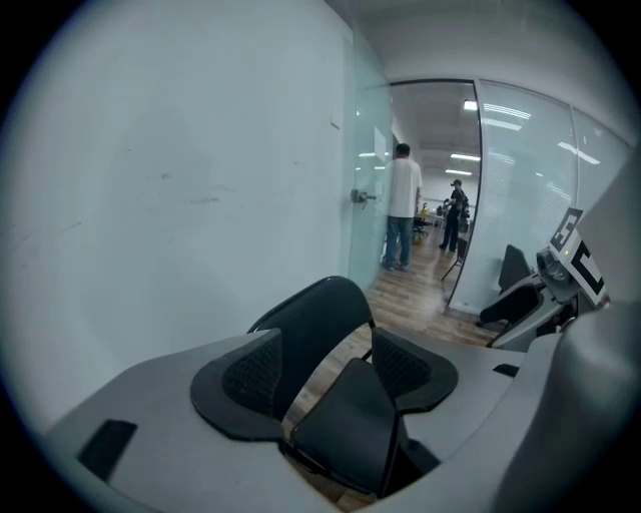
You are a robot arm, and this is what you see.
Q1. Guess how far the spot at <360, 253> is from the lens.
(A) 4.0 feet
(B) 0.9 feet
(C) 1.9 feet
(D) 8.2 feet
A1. (A) 4.0 feet

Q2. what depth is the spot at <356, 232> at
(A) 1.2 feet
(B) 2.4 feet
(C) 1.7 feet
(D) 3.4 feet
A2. (D) 3.4 feet

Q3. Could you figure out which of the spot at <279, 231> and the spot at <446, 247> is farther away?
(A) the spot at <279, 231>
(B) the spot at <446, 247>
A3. (B) the spot at <446, 247>

